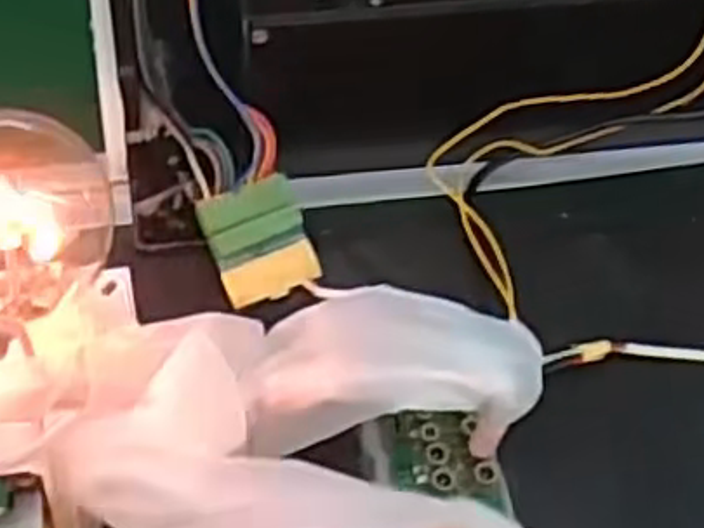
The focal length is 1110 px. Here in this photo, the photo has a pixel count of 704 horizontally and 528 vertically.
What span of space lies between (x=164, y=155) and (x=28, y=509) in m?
0.205

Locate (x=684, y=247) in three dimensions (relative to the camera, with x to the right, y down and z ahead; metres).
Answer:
(0.145, -0.007, 0.503)

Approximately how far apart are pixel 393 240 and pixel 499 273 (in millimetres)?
52

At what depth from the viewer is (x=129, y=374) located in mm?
366

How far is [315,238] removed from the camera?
0.480m

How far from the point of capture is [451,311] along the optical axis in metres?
0.389

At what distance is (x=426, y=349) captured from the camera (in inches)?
14.98

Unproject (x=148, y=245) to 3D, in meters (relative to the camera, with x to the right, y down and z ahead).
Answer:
(-0.086, -0.008, 0.462)

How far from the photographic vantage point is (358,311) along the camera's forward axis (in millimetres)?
393

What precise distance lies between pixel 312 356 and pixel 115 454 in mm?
90

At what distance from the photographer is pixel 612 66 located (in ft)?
1.560

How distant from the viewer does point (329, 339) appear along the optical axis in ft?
1.277

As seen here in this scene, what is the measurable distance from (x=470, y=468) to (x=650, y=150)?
191mm

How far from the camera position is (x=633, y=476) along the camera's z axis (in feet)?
1.633

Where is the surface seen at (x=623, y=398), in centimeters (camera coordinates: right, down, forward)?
(11.8, 5.9, 50.0)

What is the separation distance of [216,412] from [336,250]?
166 mm

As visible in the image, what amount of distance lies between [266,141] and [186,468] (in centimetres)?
17.9

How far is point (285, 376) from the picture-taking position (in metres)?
0.384
